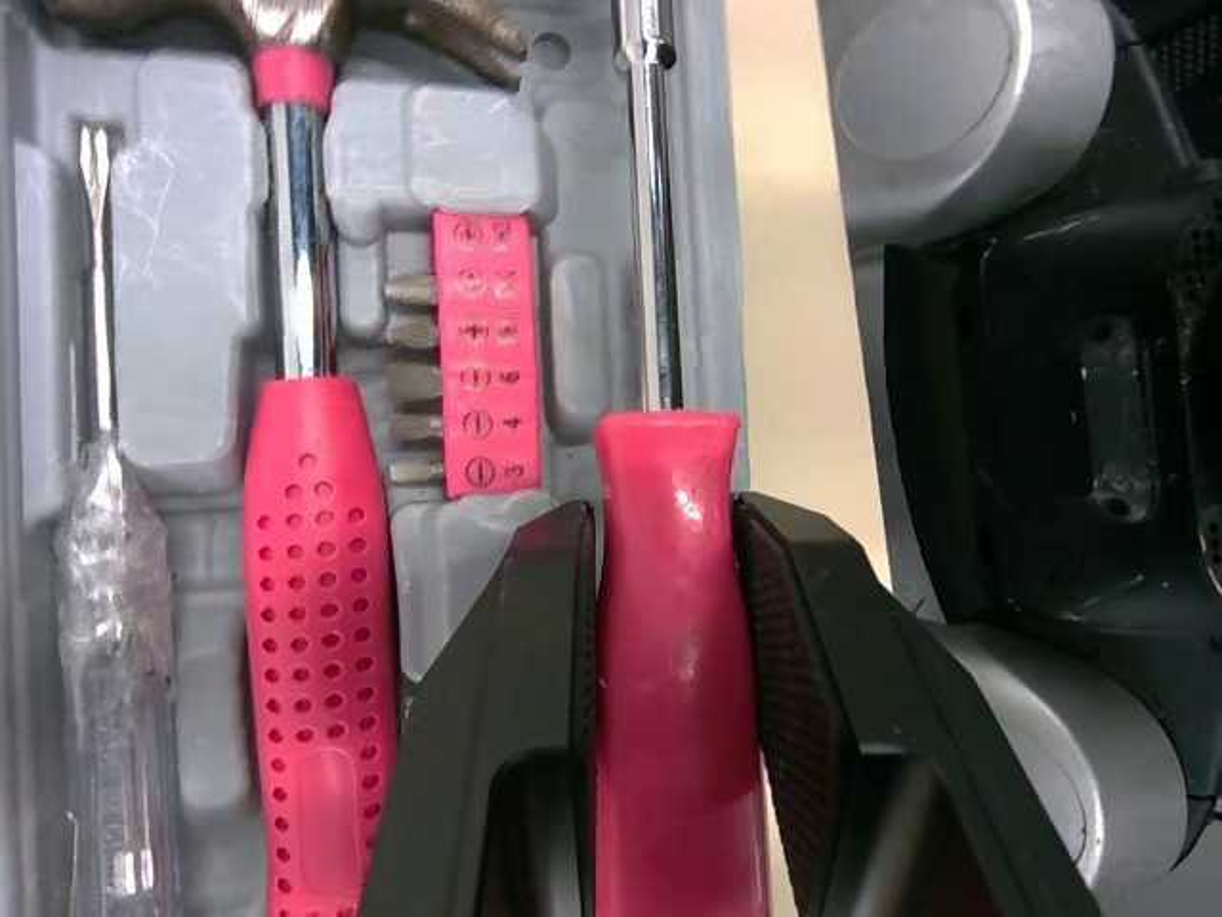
From this photo, how wide is the pink bit strip (mm)? 16
What's the overall length of the pink bit strip (mm)? 47
Compare the depth of the hammer and the screwdriver; which is closer to the camera? screwdriver
Let me know the depth of the pink bit strip. Use mm. 121
